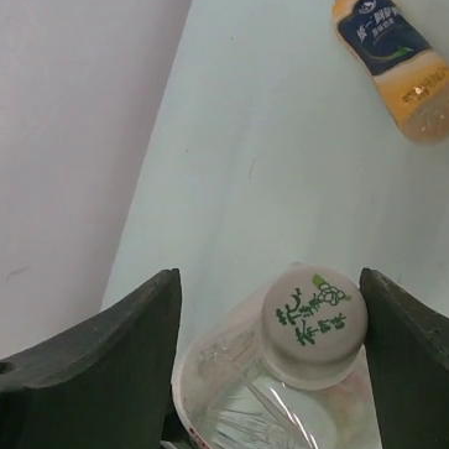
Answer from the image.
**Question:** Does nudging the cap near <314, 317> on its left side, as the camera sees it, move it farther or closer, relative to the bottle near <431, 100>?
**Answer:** closer

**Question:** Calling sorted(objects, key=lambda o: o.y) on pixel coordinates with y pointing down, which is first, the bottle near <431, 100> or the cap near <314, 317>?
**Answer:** the bottle

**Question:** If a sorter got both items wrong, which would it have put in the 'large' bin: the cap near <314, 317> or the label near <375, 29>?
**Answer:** the cap

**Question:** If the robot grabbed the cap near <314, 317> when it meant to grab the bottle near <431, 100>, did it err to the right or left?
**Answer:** left

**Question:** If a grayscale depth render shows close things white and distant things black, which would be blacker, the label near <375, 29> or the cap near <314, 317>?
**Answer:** the label

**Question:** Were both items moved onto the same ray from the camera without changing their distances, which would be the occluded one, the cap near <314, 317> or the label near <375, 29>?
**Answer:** the label

